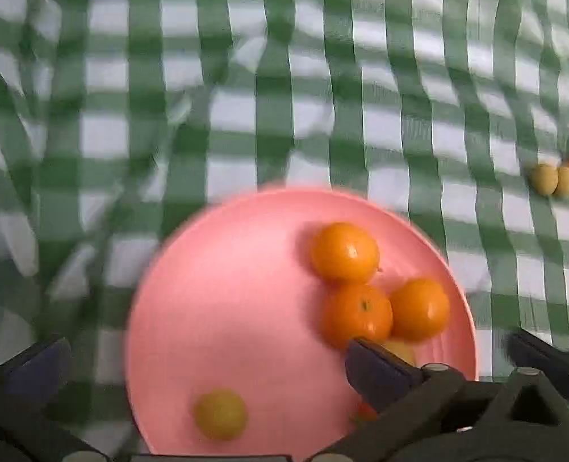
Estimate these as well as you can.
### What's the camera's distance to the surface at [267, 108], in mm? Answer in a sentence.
From the lens, the surface at [267, 108] is about 306 mm away.

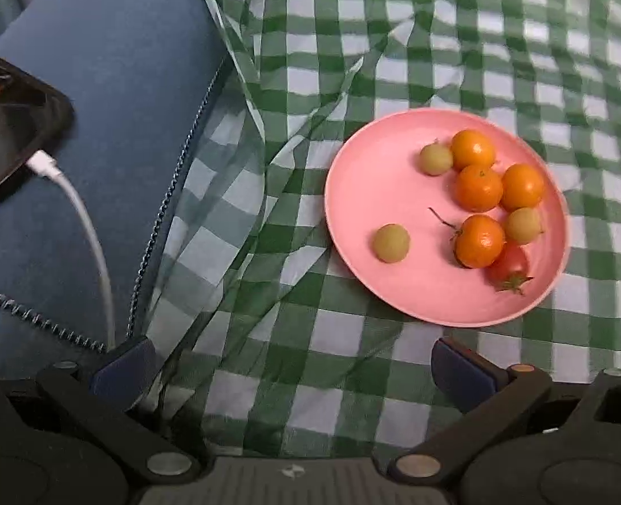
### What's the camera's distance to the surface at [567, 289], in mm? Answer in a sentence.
From the lens, the surface at [567, 289] is about 292 mm away.

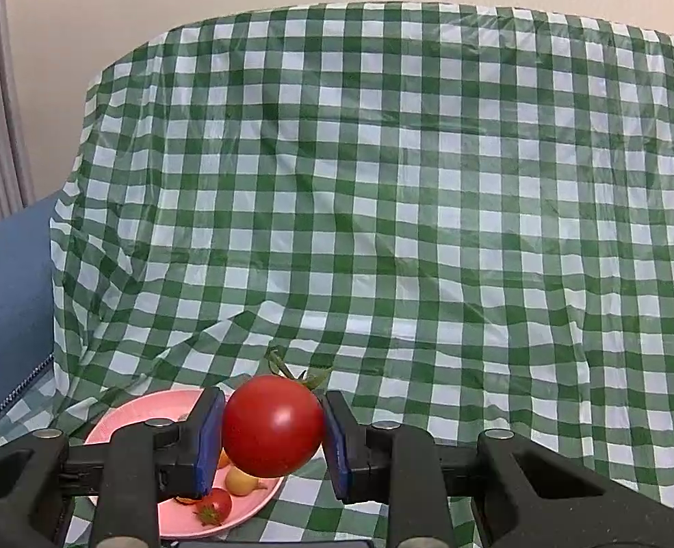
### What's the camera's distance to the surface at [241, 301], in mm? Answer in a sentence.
From the lens, the surface at [241, 301] is about 710 mm away.

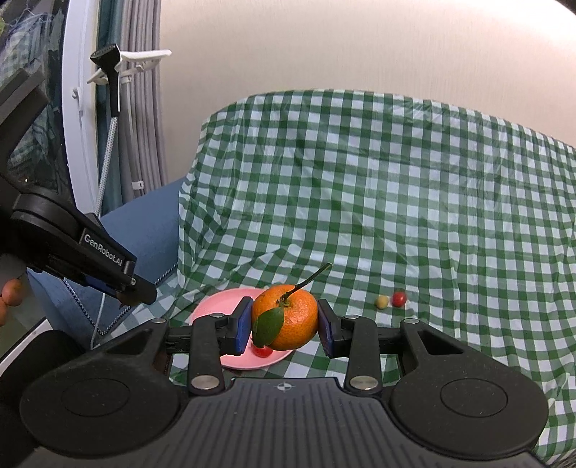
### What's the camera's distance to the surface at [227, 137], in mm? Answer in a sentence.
From the lens, the surface at [227, 137] is about 763 mm away.

